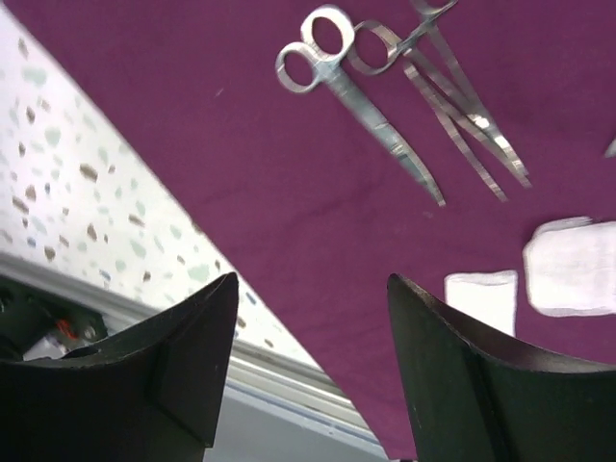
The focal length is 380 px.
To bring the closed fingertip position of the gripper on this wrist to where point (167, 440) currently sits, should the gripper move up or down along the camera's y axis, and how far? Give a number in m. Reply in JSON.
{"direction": "down", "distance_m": 0.025}

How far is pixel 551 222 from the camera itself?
0.748ft

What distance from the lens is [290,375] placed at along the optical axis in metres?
0.427

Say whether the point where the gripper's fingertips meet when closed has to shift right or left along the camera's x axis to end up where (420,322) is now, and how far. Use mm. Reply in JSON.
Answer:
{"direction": "right", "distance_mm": 30}

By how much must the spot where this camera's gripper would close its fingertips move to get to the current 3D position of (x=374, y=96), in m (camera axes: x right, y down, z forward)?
(0.036, -0.100, 0.072)

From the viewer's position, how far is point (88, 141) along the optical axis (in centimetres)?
32.2

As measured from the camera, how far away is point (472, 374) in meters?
0.069

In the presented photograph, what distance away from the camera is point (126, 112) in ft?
0.945

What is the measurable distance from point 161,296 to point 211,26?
29.6cm

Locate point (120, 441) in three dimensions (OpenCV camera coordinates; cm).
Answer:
(-3.4, 3.5, 6.4)

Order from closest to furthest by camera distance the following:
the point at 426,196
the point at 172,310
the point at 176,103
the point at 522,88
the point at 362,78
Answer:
the point at 172,310
the point at 522,88
the point at 362,78
the point at 426,196
the point at 176,103

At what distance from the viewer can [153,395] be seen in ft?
0.236

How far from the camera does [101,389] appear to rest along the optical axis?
0.179ft

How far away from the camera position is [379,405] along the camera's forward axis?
396 millimetres

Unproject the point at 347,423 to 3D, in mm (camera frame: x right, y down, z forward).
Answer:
(38, 217, 439)

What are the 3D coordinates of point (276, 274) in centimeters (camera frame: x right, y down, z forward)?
(-3.4, 3.3, 33.5)

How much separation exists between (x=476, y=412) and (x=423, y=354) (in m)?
0.032

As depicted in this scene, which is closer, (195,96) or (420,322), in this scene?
(420,322)

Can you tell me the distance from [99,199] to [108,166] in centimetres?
4.7

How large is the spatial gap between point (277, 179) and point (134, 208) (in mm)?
161

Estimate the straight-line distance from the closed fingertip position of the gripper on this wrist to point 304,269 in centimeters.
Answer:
17.0

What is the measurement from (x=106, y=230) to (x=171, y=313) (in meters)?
0.338

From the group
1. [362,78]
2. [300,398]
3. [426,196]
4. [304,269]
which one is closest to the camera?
[362,78]

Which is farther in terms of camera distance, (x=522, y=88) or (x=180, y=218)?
(x=180, y=218)

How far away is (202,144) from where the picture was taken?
28.2 centimetres

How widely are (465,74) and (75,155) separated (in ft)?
1.069
